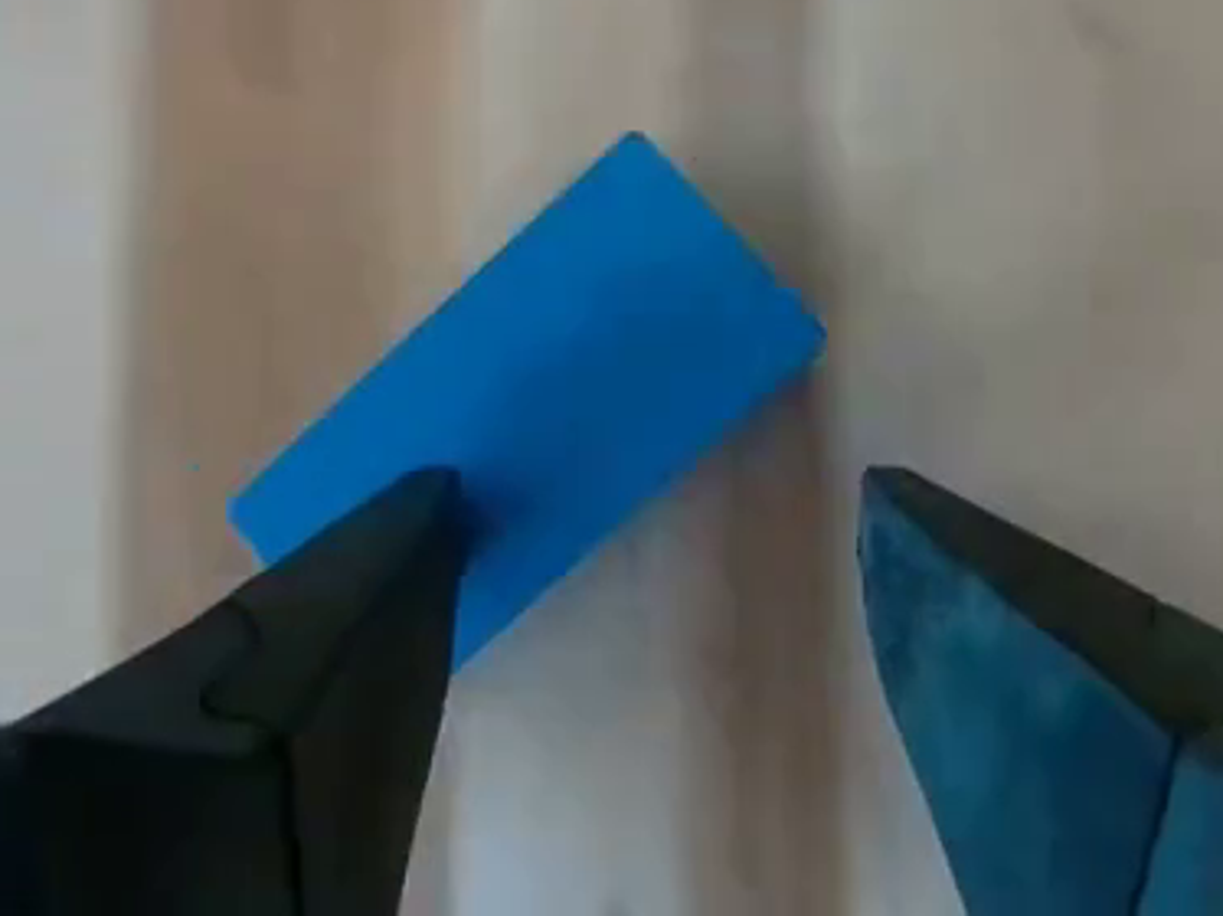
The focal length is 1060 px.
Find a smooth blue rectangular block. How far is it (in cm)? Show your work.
Pixel: (606, 348)
Opposite edges: (430, 320), (619, 523)
Apparent span = sqrt((619 - 430)^2 + (523 - 320)^2) = 277 px
True span ≈ 2.9 cm
Distance from the camera = focal length * true span / apparent span = 1060 * 2.9 / 277 = 11.1 cm
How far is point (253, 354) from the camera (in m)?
0.13
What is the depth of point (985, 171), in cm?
11.7
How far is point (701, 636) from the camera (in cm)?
11.8
